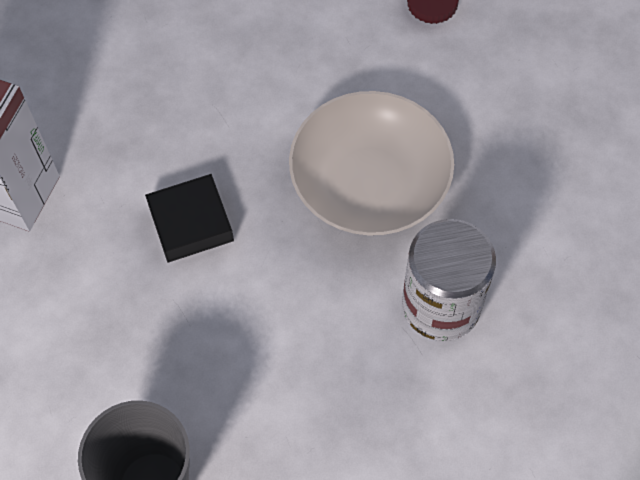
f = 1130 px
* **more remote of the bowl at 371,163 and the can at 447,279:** The bowl
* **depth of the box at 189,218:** 107.0cm
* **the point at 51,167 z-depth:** 109.2cm
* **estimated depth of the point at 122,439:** 95.0cm
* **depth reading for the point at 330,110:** 111.6cm
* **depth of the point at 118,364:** 103.5cm
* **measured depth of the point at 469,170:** 111.8cm
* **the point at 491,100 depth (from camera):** 115.3cm
